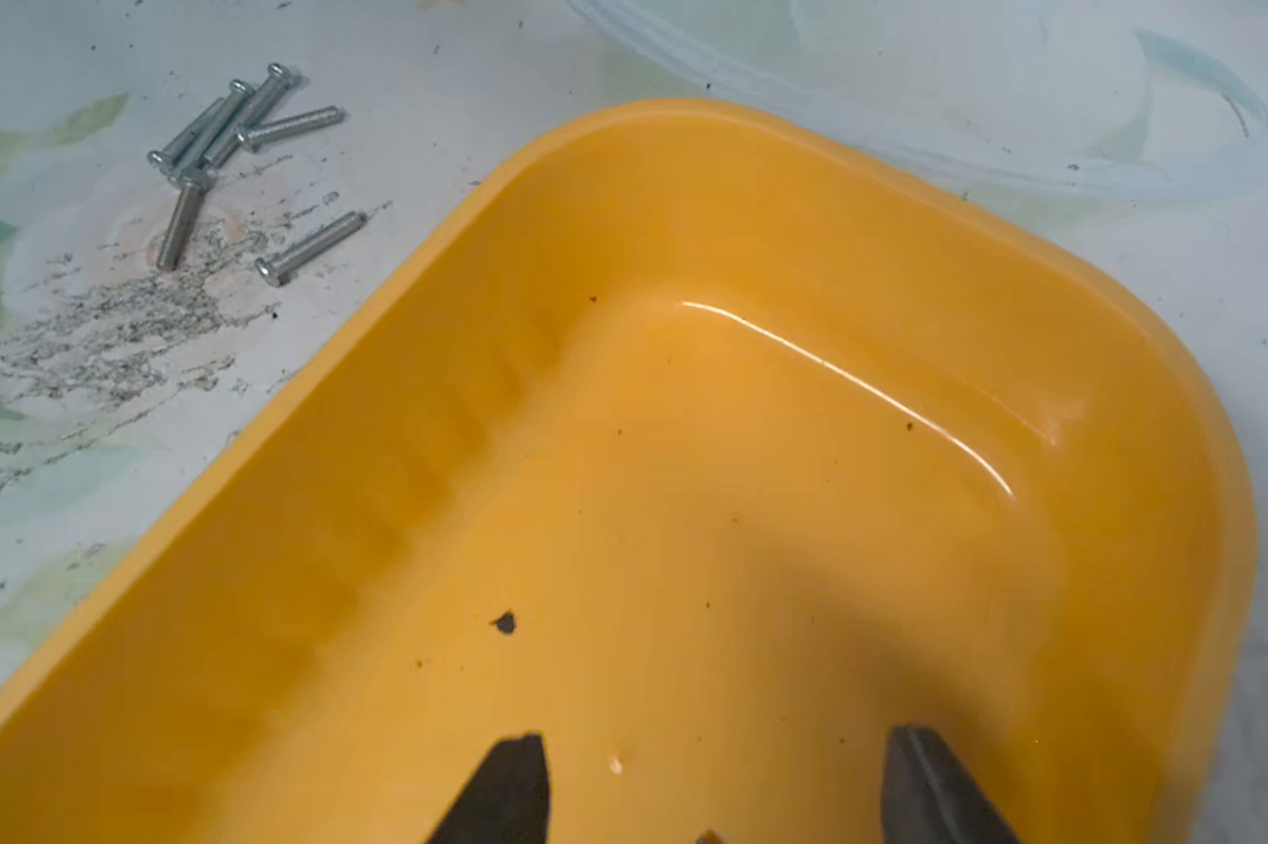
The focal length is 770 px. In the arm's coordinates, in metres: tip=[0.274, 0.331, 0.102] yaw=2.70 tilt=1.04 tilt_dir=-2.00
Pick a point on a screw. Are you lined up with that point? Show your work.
Screw: at (277, 269)
Where the gripper would land if lowered vertically: (709, 807)
Error right in the picture ≈ -0.137 m
Error up in the picture ≈ 0.138 m
Picture right, in the arm's axes = (cos(yaw), sin(yaw)) = (cos(2.70), sin(2.70)) = (-0.904, 0.427)
Picture up, in the arm's axes = (-sin(yaw), cos(yaw)) = (-0.427, -0.904)
Move = error right × picture right + error up × picture up = -0.137 × (-0.904, 0.427) + 0.138 × (-0.427, -0.904) = (0.065, -0.183) m
Target = tip + move = (0.274, 0.331) + (0.065, -0.183) = (0.339, 0.148) m
Distance to move = √(0.065² + (-0.183)²) = 0.194 m
Lined up (within 0.02 m)? 0.194 ≥ 0.02, so no
